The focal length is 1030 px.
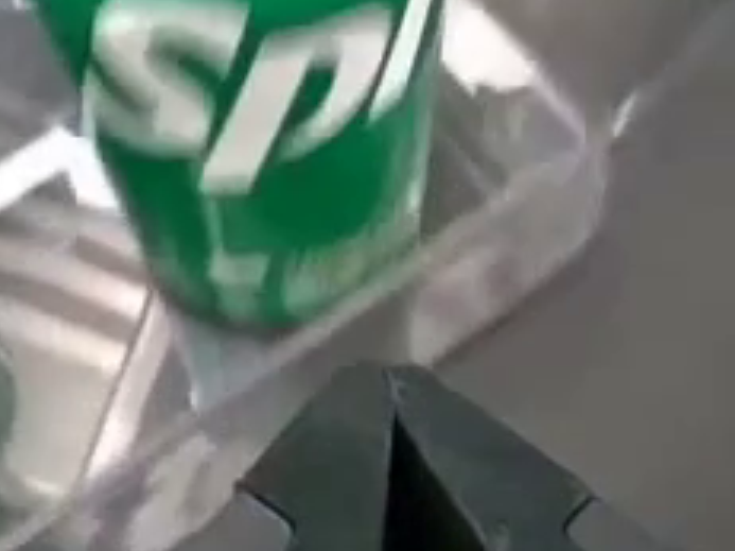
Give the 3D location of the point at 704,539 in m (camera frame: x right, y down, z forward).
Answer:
(0.065, 0.051, 0.207)

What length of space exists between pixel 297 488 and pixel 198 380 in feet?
0.480

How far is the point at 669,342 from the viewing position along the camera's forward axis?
0.733ft

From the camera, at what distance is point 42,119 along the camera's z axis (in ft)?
0.800

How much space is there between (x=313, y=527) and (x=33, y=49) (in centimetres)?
21.3

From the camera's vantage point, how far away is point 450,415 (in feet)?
0.299

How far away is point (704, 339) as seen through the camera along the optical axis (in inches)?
8.80

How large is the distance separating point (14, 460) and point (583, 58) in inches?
6.30

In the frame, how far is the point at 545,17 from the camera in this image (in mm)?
257

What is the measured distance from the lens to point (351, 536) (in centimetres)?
6.8

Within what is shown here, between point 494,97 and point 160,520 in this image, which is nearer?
point 160,520

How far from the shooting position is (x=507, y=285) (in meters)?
0.228

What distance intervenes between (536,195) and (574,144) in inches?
0.65

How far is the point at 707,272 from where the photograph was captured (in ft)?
0.755

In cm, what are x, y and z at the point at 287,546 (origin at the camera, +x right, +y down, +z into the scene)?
(-0.5, 1.7, 6.7)

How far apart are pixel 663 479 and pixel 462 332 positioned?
0.049m

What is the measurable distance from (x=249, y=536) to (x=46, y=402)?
159mm

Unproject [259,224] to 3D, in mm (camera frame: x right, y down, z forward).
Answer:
(-19, -9, 180)

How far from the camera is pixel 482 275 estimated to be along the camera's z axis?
0.752 ft
